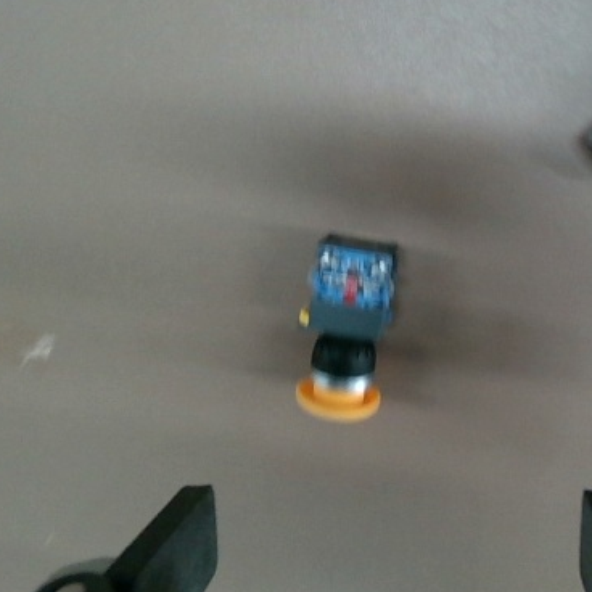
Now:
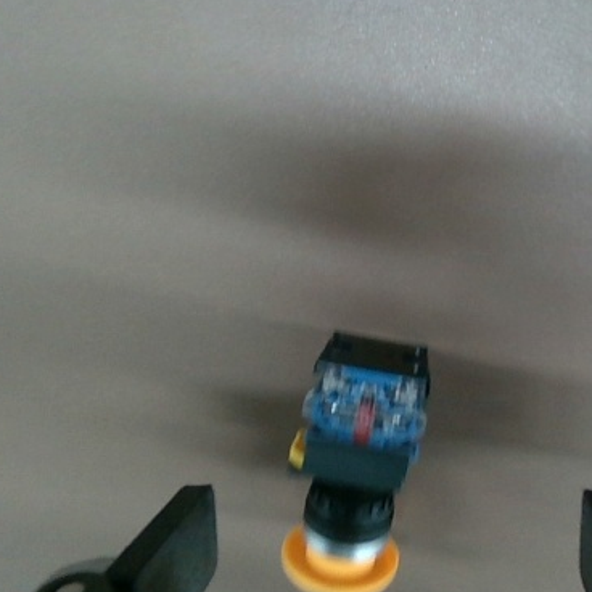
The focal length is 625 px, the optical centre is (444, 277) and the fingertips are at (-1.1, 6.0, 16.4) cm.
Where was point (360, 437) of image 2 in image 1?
[348, 299]
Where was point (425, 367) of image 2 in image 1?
[394, 252]
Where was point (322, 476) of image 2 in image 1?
[323, 330]
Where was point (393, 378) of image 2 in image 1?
[369, 255]
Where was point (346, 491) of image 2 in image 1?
[340, 340]
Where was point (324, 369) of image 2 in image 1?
[321, 250]
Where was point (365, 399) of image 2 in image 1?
[351, 272]
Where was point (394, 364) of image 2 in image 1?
[371, 249]
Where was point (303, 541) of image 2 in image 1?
[311, 382]
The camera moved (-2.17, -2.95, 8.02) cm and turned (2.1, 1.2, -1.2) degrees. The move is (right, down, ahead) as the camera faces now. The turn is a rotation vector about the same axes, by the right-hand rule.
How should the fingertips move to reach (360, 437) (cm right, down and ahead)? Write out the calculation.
Match in image 1: (348, 299)
Lens distortion: small
With the camera's turn undone = (348, 299) rotated by (-2.1, -1.2, 1.2) degrees = (334, 320)
Shift in y = 320 - 437 = -117 px
Pixels from centre = 320 - 277 = 43 px
Depth = (focal length * move down - pixels from centre * move ahead) / shift = (625 * (-2.95) - 43 * 8.02) / (-117) = (-1843.75 - 344.86) / (-117) = -2188.61 / (-117) = 18.7 cm
Right of the camera = (x - centre x) * depth / focal length = (360 - 444) * 18.7 / 625 = -2.5 cm
Down from the camera = (y - centre y) * depth / focal length = (437 - 277) * 18.7 / 625 = 4.8 cm
Offset = (right, down, depth) - fingertips = (-2.5, 4.8, 18.7) - (-1.1, 6.0, 16.4) = (-1.4, -1.2, 2.3) cm
Would the fingertips close on that exact spot? no
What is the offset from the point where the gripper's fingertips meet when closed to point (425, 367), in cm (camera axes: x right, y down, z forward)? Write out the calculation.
Match in image 1: (394, 252)
Lens distortion: small
With the camera's turn undone = (394, 252) rotated by (-2.1, -1.2, 1.2) degrees = (381, 274)
Shift in y = 274 - 367 = -93 px
Pixels from centre = 274 - 277 = -3 px
Depth = (focal length * move down - pixels from centre * move ahead) / shift = (625 * (-2.95) - (-3) * 8.02) / (-93) = (-1843.75 - (-24.06)) / (-93) = -1819.69 / (-93) = 19.6 cm
Right of the camera = (x - centre x) * depth / focal length = (425 - 444) * 19.6 / 625 = -0.6 cm
Down from the camera = (y - centre y) * depth / focal length = (367 - 277) * 19.6 / 625 = 2.8 cm
Offset = (right, down, depth) - fingertips = (-0.6, 2.8, 19.6) - (-1.1, 6.0, 16.4) = (0.5, -3.2, 3.2) cm
Would the fingertips close on that exact spot? no
